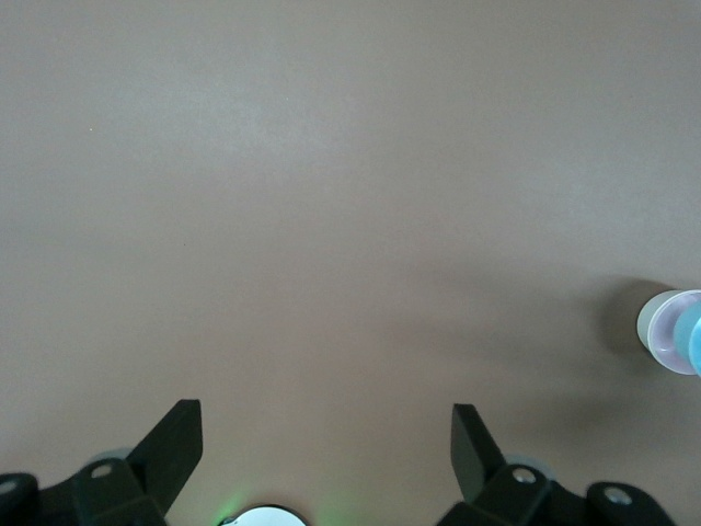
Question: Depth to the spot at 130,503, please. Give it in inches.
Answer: The depth is 3.7 inches.

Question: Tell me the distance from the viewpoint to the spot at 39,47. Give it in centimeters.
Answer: Roughly 58.6 centimeters.

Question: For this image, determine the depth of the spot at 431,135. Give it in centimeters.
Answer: Around 58.8 centimeters.

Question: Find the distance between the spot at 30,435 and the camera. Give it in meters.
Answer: Approximately 0.683 meters.

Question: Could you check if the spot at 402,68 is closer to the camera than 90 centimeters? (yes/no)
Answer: Yes.

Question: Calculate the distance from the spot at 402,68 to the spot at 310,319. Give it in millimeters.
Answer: Straight line: 377 millimeters.

